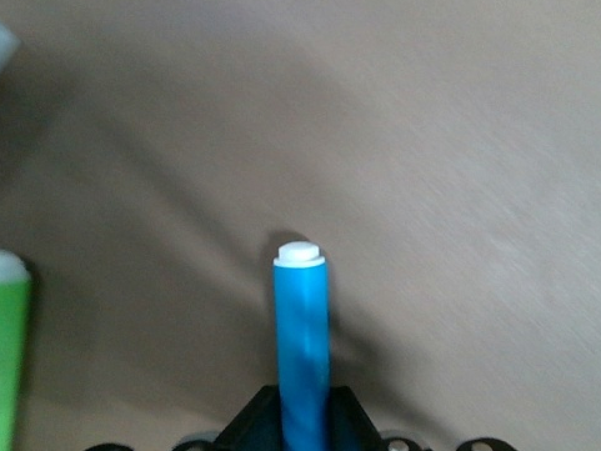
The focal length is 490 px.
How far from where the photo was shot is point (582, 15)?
0.132 m

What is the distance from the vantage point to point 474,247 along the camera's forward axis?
142 mm

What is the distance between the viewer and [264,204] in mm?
144

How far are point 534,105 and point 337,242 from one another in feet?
0.230

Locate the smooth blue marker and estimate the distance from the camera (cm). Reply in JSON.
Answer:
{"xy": [305, 369], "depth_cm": 13.8}

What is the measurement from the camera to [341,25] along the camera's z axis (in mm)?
136

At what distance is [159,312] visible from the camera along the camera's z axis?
0.489ft

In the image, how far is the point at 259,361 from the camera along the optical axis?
0.491 ft

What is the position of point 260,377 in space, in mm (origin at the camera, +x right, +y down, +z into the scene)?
(-12, 47, 150)

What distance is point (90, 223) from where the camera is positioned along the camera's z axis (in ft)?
0.482

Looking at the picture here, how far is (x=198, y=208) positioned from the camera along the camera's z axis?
0.477 feet

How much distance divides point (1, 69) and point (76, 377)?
0.093 m

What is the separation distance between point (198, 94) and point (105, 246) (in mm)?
53

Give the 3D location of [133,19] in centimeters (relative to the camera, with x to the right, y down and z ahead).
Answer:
(-4.7, -5.8, 14.0)

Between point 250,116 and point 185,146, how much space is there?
2.1cm
